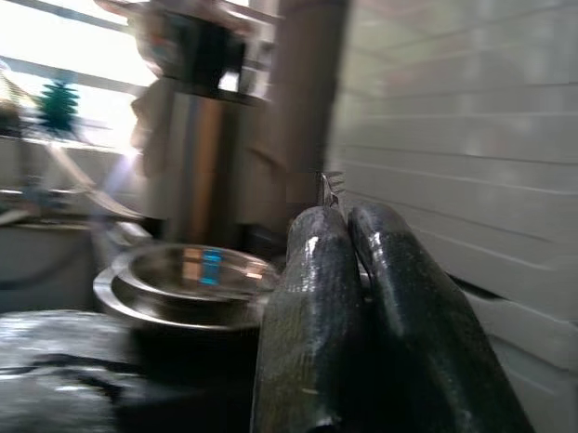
Depth reading at the point at (417, 35)? (in cm) 56.9 centimeters.
Is the point at (286, 321) in front of the point at (58, 320), as seen from the camera? True or false? True.
Estimate how far the point at (111, 414) lies from the point at (274, 65) in the physical scene. (in cm) 72.5 centimeters.
in the picture how much farther away the point at (274, 65) is than the point at (142, 404)
(in cm) 55.7 centimeters.
Please report the distance between the lens and the point at (111, 414). (in cm) 20.5 centimeters.
Tell me the distance between the camera and the point at (501, 295). (in cm) 44.2 centimeters.
The point at (142, 404) and the point at (501, 295): distance? (in cm) 40.6 centimeters.
Distance between the point at (286, 321) and the point at (417, 35) please
(in cm) 62.4 centimeters.
